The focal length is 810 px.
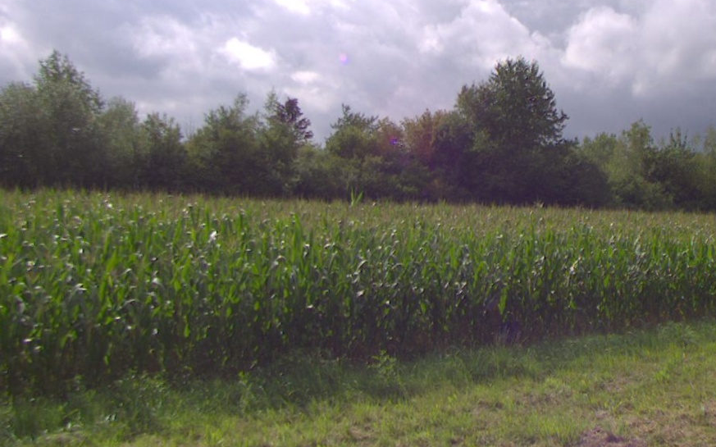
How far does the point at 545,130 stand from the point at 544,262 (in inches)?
2128

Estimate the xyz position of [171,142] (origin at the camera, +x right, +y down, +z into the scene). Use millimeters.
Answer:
(-12655, -5360, 57558)

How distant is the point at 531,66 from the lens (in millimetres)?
65166

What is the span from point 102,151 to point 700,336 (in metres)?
51.6

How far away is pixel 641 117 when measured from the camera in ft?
241

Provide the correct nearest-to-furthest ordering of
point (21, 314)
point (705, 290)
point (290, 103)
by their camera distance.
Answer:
1. point (21, 314)
2. point (705, 290)
3. point (290, 103)

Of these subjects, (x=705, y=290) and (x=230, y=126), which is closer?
(x=705, y=290)

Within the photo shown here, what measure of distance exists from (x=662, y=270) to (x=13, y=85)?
5007 centimetres

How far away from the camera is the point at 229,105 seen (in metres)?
65.6

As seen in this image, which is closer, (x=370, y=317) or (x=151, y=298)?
(x=151, y=298)

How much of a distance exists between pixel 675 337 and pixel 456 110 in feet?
186

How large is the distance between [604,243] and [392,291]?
14.4 ft

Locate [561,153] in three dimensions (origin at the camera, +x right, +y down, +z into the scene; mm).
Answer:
(15616, -5129, 61176)

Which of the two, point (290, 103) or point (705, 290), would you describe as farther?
point (290, 103)

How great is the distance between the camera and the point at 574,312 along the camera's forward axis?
13.2 meters

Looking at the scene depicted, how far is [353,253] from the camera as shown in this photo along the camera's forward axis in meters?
11.3

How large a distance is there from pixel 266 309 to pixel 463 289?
322cm

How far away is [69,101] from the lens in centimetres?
5567

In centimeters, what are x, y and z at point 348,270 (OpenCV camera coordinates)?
(-9, 53, 963)

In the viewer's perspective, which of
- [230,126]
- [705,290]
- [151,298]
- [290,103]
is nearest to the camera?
[151,298]

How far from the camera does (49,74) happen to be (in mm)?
59999

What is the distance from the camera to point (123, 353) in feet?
26.9

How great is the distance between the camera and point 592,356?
384 inches
